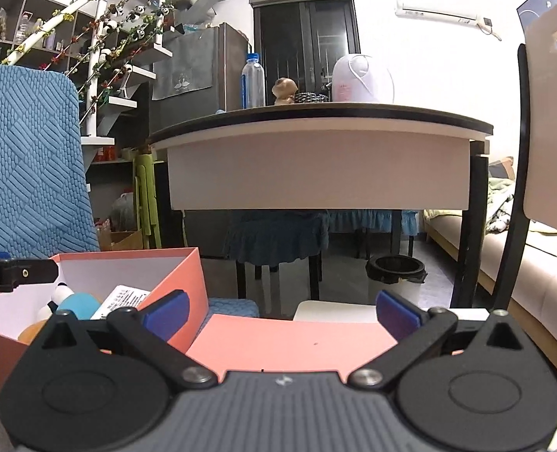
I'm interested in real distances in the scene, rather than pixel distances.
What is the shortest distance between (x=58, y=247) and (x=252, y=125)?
0.459m

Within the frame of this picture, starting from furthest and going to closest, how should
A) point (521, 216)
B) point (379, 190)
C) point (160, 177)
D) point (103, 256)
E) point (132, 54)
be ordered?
point (132, 54) → point (160, 177) → point (379, 190) → point (103, 256) → point (521, 216)

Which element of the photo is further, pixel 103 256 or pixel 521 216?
pixel 103 256

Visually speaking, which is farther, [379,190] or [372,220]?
[372,220]

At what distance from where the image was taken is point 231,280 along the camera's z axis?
65.59 inches

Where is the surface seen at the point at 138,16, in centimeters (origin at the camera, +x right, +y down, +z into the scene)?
(-80.2, -119.1, 118.0)

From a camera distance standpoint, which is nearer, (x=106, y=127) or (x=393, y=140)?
(x=393, y=140)

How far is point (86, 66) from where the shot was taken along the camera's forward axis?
40.89 inches

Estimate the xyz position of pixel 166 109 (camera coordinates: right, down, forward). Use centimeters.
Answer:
(-80.7, -83.3, 185.4)

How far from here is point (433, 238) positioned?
1.772m

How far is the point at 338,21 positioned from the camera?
2015mm

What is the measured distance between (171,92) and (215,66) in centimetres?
38.1

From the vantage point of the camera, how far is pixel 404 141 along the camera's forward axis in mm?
498

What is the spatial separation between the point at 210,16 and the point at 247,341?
2590mm

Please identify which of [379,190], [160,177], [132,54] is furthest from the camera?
[132,54]

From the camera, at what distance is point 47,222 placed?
43.2cm

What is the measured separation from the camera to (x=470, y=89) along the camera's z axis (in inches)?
69.71

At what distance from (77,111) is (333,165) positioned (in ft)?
1.879

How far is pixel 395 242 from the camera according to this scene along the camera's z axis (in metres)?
1.558

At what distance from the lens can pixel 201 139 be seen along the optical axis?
0.529m

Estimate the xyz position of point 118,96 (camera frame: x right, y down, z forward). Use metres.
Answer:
(-0.880, -0.708, 1.299)

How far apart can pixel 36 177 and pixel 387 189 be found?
68.8 centimetres

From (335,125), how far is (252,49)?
7.134ft
